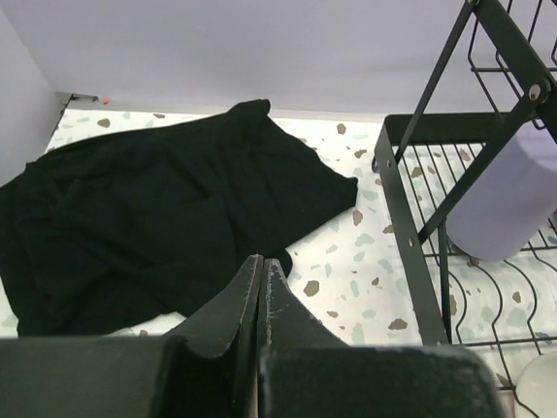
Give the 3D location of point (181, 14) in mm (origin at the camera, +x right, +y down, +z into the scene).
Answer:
(-112, -225, 434)

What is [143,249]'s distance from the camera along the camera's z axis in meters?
0.365

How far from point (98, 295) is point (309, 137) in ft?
1.015

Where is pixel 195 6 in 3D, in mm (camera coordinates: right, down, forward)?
(-94, -230, 425)

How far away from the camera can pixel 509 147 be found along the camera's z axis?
0.302 m

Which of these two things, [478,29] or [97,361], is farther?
[478,29]

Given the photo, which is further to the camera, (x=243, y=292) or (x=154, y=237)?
(x=154, y=237)

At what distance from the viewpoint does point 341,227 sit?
0.428m

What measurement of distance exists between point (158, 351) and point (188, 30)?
48.4 centimetres

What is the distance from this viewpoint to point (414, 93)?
1.691 ft

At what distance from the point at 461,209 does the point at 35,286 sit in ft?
1.371

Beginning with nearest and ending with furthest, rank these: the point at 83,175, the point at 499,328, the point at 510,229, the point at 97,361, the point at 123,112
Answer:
the point at 97,361, the point at 510,229, the point at 499,328, the point at 83,175, the point at 123,112

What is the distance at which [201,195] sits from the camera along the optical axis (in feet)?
1.415

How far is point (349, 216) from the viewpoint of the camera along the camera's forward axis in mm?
435

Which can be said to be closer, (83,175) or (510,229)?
(510,229)

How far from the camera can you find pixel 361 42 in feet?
1.489

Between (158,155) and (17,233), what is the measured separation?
0.166 metres

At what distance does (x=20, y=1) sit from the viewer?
43.2 centimetres

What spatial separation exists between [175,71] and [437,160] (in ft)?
1.186

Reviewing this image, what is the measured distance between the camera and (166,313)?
370 millimetres

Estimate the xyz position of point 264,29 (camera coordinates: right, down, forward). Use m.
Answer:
(-0.017, -0.212, 0.444)

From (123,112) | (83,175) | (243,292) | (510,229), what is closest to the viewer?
(243,292)

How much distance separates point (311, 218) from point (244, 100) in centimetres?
21.7
